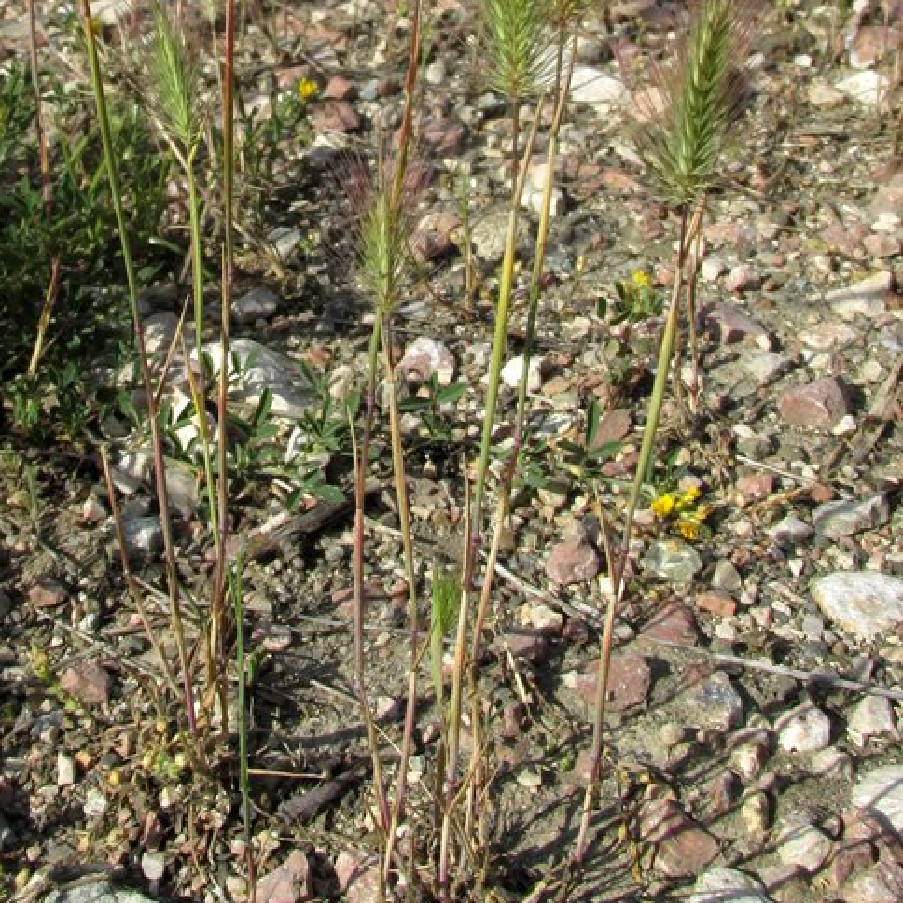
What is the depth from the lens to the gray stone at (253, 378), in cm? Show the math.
Edge pixels: (204, 347), (313, 401)
Real size parallel to the image plane ≈ 3.9 cm
Apparent size = √((313 − 204)² + (401 − 347)²) = 122 px
Focal length ≈ 1820 px
Distance from the camera = focal length × real size / apparent size = 1820 × 3.9 / 122 = 58.2 cm
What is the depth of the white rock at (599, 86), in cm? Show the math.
Edge pixels: (570, 83), (629, 95)
Real size parallel to the image plane ≈ 2.4 cm
Apparent size = √((629 − 570)² + (95 − 83)²) = 60 px
Distance from the camera = focal length × real size / apparent size = 1820 × 2.4 / 60 = 72.8 cm
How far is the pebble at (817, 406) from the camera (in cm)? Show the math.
Edge pixels: (777, 406), (850, 405)
Real size parallel to the image plane ≈ 2.3 cm
Apparent size = √((850 − 777)² + (406 − 405)²) = 73 px
Distance from the camera = focal length × real size / apparent size = 1820 × 2.3 / 73 = 57.3 cm
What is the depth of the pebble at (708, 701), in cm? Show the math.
Edge pixels: (672, 707), (743, 707)
Real size parallel to the image plane ≈ 1.9 cm
Apparent size = 743 − 672 = 71 px
Distance from the camera = focal length × real size / apparent size = 1820 × 1.9 / 71 = 48.7 cm
